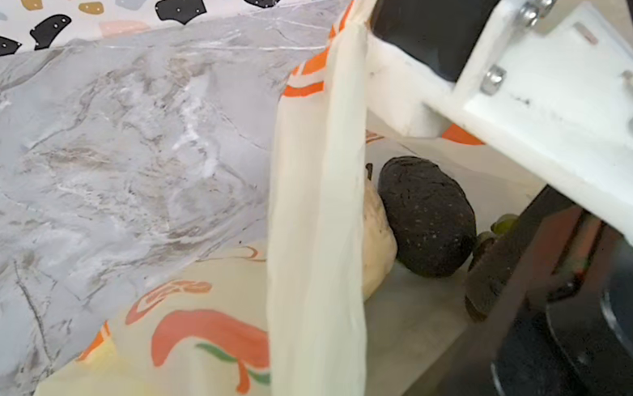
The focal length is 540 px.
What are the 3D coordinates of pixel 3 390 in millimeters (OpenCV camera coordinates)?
(-183, 104, 313)

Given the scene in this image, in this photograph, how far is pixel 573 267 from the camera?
0.433ft

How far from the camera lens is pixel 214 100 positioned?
50.3 centimetres

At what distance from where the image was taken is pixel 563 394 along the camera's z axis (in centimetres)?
12.7

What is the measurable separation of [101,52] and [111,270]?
28.9cm

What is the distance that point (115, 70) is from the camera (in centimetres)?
53.9

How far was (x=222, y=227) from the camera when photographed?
15.63 inches

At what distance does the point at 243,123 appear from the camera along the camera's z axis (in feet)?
1.57

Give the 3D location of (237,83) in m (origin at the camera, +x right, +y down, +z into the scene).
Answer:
(-0.079, -0.105, 0.522)

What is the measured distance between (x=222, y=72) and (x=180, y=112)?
69 mm

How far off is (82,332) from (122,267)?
0.05 m

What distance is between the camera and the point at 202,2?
0.63 metres

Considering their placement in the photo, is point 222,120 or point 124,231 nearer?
point 124,231

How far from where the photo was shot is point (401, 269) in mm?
367

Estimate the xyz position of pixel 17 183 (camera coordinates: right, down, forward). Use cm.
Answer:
(-24.5, -1.1, 43.0)

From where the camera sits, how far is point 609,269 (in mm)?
122

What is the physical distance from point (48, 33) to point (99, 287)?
36.7cm

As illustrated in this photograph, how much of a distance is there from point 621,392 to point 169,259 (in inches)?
12.13

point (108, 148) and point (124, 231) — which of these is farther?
point (108, 148)

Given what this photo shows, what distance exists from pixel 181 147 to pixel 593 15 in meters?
0.37
